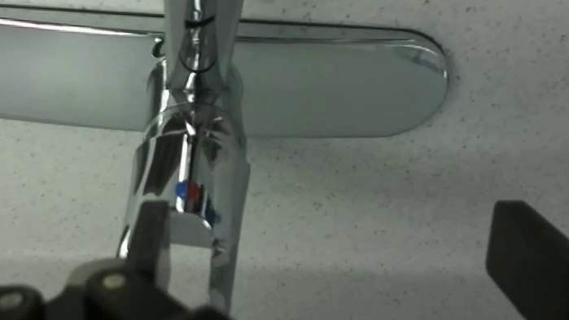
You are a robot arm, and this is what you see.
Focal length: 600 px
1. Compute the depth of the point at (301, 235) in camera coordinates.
about 376 mm
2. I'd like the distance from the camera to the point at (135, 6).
about 270 mm
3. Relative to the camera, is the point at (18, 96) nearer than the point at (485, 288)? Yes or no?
yes
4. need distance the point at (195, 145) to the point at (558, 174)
about 241 mm
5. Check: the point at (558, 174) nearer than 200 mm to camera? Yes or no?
no
